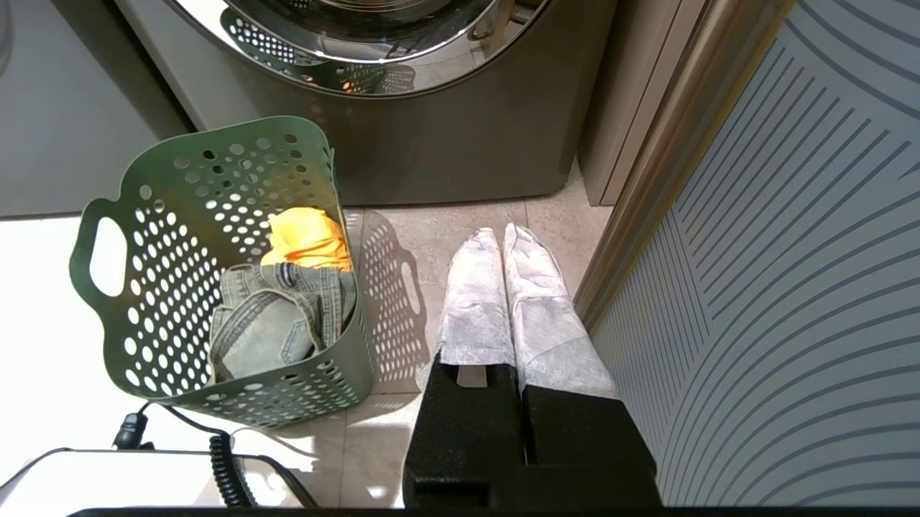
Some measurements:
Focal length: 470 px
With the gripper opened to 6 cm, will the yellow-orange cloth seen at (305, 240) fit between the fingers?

No

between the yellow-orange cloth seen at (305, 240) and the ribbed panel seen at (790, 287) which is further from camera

The yellow-orange cloth

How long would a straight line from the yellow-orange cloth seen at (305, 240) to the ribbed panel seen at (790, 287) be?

Around 66.9 cm

